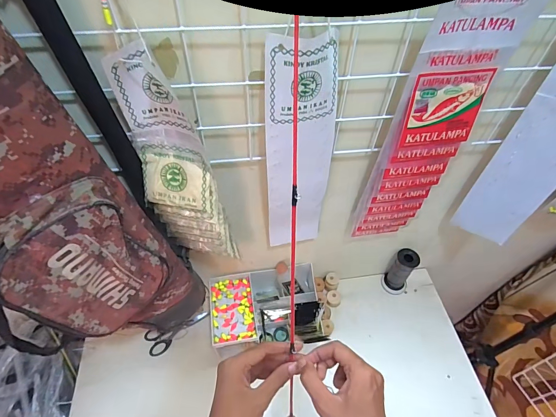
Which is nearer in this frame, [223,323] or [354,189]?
[354,189]

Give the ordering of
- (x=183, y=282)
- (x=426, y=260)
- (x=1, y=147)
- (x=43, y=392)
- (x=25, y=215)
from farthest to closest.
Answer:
(x=426, y=260) → (x=43, y=392) → (x=183, y=282) → (x=25, y=215) → (x=1, y=147)

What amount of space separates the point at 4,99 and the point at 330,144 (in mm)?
344

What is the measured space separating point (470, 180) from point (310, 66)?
1.306ft

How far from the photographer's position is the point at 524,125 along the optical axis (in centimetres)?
46.4

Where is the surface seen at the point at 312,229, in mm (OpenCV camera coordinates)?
(64, 40, 618)

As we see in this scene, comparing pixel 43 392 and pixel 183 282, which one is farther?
pixel 43 392

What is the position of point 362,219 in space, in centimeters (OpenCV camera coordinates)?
(15.5, 2.0, 60.2)

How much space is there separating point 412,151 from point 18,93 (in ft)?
1.459

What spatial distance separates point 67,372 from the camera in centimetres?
65.5

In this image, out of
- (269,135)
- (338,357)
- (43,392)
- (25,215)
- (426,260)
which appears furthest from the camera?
(426,260)

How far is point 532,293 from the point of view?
896 millimetres

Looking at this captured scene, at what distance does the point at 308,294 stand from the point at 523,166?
0.462 metres

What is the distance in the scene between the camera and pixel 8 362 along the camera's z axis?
0.630 meters

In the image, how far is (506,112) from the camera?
1.558 ft

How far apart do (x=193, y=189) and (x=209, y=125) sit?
0.084 m

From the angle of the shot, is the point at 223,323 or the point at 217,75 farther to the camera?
the point at 223,323

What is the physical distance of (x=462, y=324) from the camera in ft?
3.983

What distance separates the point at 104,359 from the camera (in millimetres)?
693

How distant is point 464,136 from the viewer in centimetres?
45.0

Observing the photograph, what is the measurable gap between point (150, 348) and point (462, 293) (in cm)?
89.9

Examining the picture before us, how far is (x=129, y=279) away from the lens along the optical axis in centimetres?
44.4

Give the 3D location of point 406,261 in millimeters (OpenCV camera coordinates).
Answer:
(281, 116, 724)
